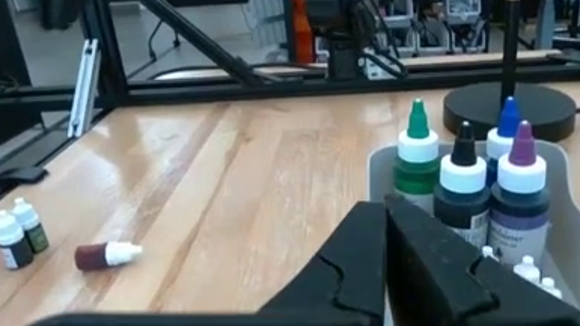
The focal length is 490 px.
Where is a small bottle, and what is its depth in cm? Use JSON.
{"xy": [23, 212], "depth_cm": 39.7}
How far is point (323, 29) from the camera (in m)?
0.716
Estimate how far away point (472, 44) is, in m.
2.151
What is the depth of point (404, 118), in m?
0.623
